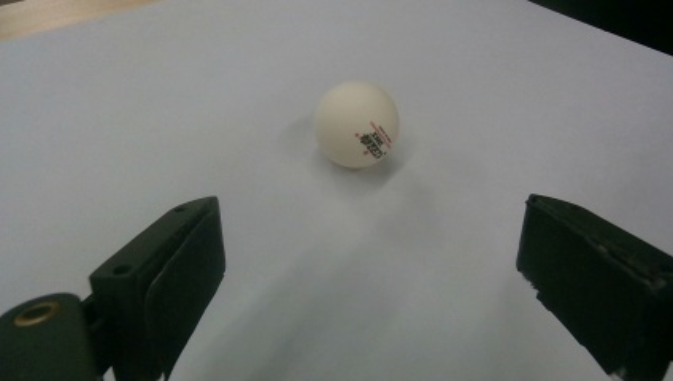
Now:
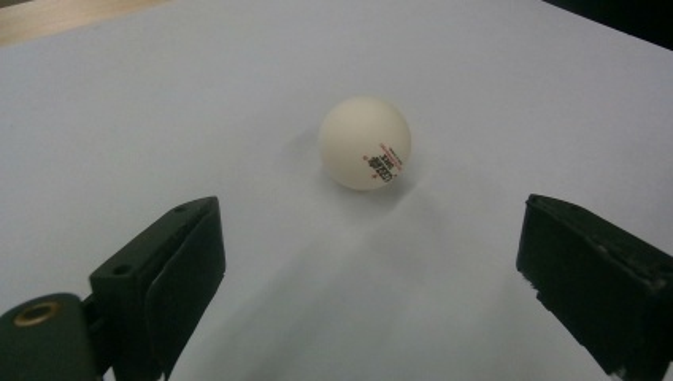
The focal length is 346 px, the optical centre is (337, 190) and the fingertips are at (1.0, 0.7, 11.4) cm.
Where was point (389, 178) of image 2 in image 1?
[379, 155]
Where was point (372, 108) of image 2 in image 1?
[362, 90]
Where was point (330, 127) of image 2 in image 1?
[324, 108]
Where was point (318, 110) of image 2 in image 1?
[312, 98]
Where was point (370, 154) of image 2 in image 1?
[361, 132]
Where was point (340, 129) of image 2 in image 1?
[333, 109]
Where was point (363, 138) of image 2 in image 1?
[355, 117]
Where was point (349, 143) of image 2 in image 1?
[342, 122]
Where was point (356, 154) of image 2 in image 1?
[348, 132]
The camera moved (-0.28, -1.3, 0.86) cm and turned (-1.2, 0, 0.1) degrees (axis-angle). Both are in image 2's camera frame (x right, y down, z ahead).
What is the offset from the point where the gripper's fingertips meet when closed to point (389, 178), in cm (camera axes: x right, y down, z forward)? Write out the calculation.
In image 1: (379, 155)
Lens distortion: small
Corrected for the turn = (379, 155) rotated by (1.2, 0, -0.1) degrees = (379, 148)
Parallax in y = 148 − 178 = -30 px
Pixels from centre = 148 − 190 = -42 px
Depth = (focal length × move down − pixels from centre × move ahead) / parallax = (346 × (-1.3) − (-42) × 0.86) / (-30) = (-449.8 − (-36.12)) / (-30) = -413.68 / (-30) = 13.8 cm
Right of the camera = (x − centre x) × depth / focal length = (389 − 337) × 13.8 / 346 = 2.1 cm
Down from the camera = (y − centre y) × depth / focal length = (178 − 190) × 13.8 / 346 = -0.5 cm
From the fingertips = (right, down, depth) − fingertips = (2.1, -0.5, 13.8) − (1.0, 0.7, 11.4) = (1.1, -1.2, 2.4) cm
Is that point where the fingertips would close? no
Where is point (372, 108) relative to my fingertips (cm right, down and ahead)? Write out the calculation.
In image 1: (362, 90)
Lens distortion: small
Corrected for the turn = (362, 90) rotated by (1.2, 0, -0.1) degrees = (362, 82)
Parallax in y = 82 − 108 = -26 px
Pixels from centre = 82 − 190 = -108 px
Depth = (focal length × move down − pixels from centre × move ahead) / parallax = (346 × (-1.3) − (-108) × 0.86) / (-26) = (-449.8 − (-92.88)) / (-26) = -356.92 / (-26) = 13.7 cm
Right of the camera = (x − centre x) × depth / focal length = (372 − 337) × 13.7 / 346 = 1.4 cm
Down from the camera = (y − centre y) × depth / focal length = (108 − 190) × 13.7 / 346 = -3.2 cm
From the fingertips = (right, down, depth) − fingertips = (1.4, -3.2, 13.7) − (1.0, 0.7, 11.4) = (0.4, -3.9, 2.3) cm
Is that point where the fingertips would close? no
